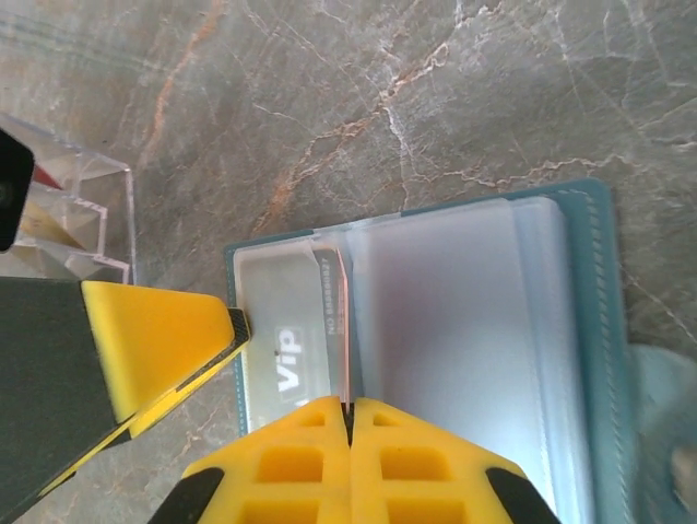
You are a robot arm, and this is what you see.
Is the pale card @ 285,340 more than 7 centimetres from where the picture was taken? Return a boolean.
True
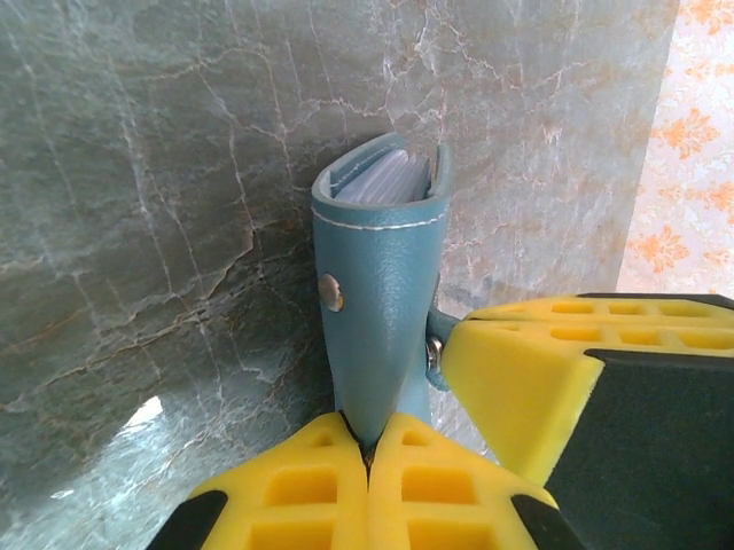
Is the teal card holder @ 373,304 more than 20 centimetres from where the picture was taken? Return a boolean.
False
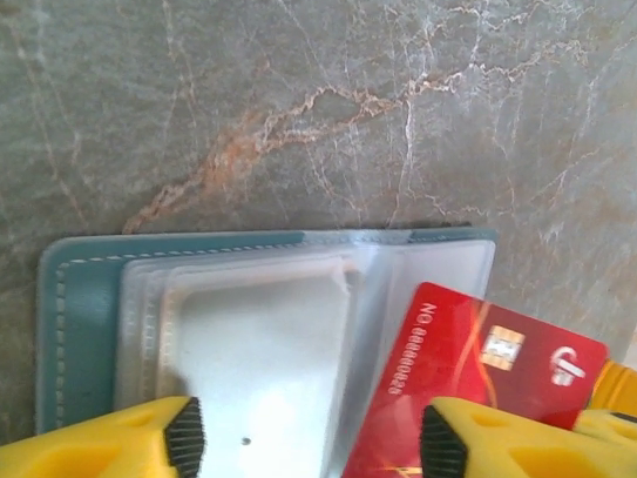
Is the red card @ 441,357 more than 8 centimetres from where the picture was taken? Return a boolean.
True
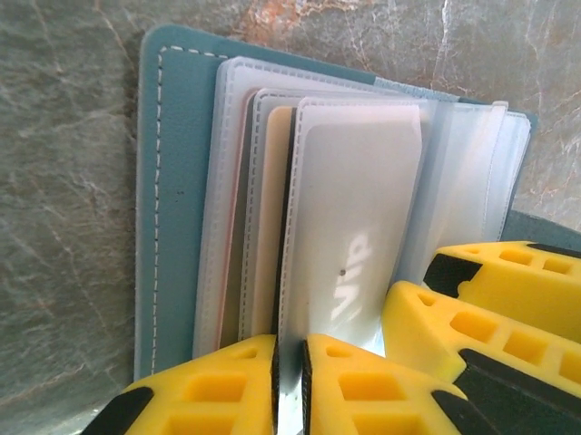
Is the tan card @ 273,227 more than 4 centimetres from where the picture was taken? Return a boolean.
True
